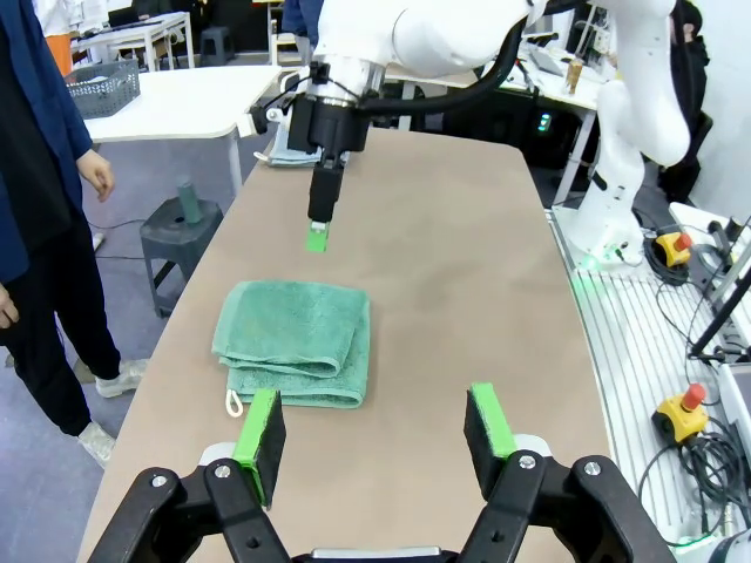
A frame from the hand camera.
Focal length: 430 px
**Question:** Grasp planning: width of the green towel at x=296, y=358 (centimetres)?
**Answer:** Close to 19.6 cm.

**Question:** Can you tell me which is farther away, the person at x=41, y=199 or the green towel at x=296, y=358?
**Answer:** The person is the farther one.

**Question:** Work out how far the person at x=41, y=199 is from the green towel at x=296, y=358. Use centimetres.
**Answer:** Roughly 64.1 cm.

